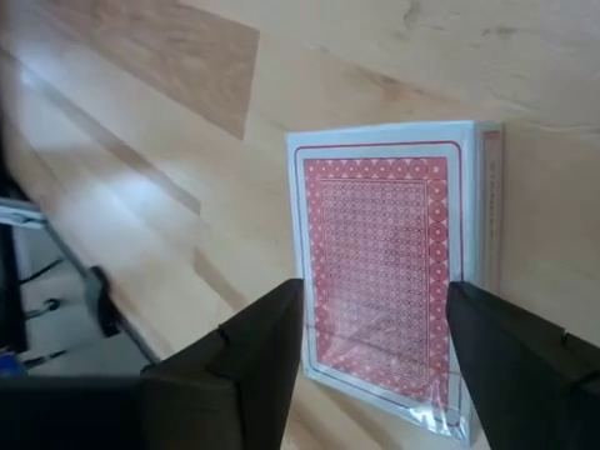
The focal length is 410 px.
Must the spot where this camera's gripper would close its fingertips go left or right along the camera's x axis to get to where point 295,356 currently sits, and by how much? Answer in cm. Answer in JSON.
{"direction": "left", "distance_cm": 2.3}

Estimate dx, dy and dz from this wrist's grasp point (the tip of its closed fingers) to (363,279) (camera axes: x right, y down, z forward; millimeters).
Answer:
(-2, -3, 14)

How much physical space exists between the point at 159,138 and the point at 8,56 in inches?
8.17

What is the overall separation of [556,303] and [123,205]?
0.756 ft

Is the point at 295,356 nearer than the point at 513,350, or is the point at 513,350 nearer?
the point at 513,350

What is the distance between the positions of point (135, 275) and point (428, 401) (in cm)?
20.0

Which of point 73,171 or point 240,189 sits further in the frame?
point 73,171

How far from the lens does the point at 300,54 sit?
13.8cm

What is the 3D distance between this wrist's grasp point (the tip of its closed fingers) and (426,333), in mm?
18

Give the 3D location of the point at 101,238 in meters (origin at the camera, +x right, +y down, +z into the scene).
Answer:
(-0.130, 0.009, 0.281)

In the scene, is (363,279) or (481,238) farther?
(363,279)

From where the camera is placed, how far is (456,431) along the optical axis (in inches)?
4.30

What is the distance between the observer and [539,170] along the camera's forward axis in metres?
0.09

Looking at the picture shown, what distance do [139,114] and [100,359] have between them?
211mm

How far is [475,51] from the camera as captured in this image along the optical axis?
0.10 metres

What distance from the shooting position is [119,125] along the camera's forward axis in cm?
23.3

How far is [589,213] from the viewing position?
0.291 ft

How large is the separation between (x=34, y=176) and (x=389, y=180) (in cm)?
33.6

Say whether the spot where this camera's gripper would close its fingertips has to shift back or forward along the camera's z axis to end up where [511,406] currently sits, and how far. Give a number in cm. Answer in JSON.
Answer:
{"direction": "back", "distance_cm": 3.6}

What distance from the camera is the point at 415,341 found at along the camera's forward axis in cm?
11.3

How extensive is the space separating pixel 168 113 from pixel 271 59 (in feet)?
0.24

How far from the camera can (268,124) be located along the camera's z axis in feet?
0.51

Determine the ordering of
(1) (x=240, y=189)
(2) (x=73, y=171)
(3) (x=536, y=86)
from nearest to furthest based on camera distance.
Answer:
(3) (x=536, y=86)
(1) (x=240, y=189)
(2) (x=73, y=171)

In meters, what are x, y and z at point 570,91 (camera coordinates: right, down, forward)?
(0.062, -0.031, 0.087)

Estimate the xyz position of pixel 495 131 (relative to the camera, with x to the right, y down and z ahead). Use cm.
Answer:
(4.8, -2.3, 9.6)

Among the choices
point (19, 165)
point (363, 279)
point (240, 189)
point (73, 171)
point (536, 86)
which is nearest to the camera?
point (536, 86)

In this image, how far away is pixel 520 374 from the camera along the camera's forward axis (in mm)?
68
